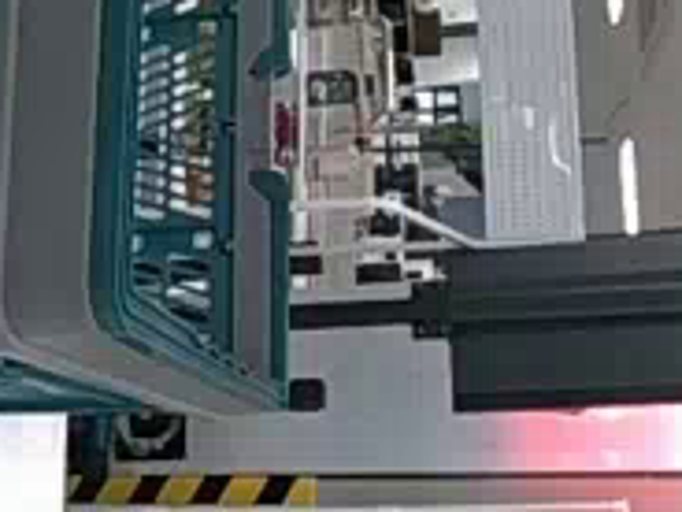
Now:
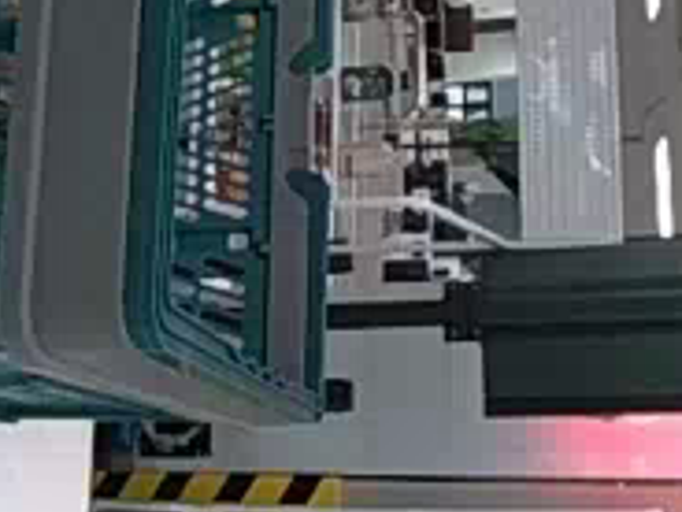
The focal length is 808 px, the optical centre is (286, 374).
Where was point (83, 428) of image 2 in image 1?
[56, 423]
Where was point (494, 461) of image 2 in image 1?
[464, 458]
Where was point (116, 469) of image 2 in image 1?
[92, 472]
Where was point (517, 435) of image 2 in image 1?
[486, 432]
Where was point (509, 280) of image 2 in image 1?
[476, 278]
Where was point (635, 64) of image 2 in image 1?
[597, 67]
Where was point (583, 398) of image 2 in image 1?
[549, 393]
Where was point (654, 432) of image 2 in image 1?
[618, 425]
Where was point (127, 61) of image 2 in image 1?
[89, 66]
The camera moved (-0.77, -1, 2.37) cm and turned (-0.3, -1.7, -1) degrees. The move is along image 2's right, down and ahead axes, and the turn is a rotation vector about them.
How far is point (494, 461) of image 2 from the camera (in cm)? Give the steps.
Same point in image 1: (464, 458)
Lens distortion: small
Without the rotation = (464, 458) rotated by (0.3, 1.7, 1) degrees = (488, 458)
Parallax in x = 488 - 494 = -6 px, too small to triangulate
Depth by eye ≈ 219.5 cm
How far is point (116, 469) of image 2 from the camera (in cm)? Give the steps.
Same point in image 1: (92, 472)
Lens distortion: small
Without the rotation = (92, 472) rotated by (0.3, 1.7, 1) degrees = (116, 464)
Parallax in y = 464 - 469 = -5 px, too small to triangulate
Depth by eye ≈ 237.4 cm
